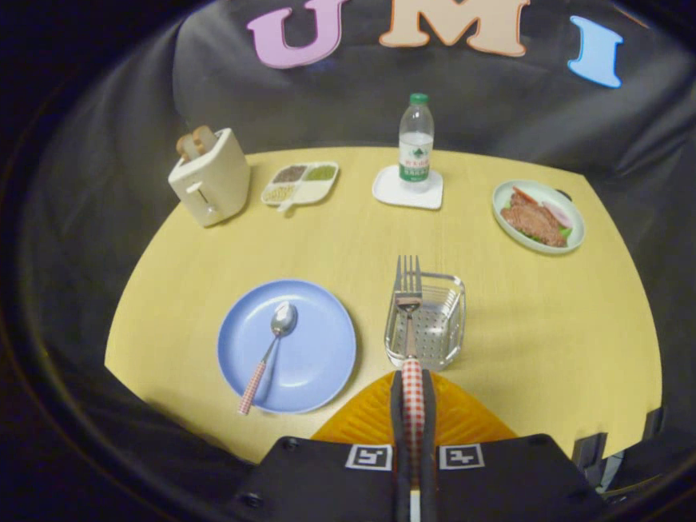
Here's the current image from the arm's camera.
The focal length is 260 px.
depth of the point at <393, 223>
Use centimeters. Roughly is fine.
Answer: About 46 centimeters
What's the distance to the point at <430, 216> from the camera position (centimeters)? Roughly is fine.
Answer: About 45 centimeters
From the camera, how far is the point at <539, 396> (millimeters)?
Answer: About 225 millimeters
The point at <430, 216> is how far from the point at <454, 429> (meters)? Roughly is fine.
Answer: About 0.43 meters
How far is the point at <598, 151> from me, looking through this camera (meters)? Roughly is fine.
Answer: About 0.40 meters
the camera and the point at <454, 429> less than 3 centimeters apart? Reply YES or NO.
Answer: NO
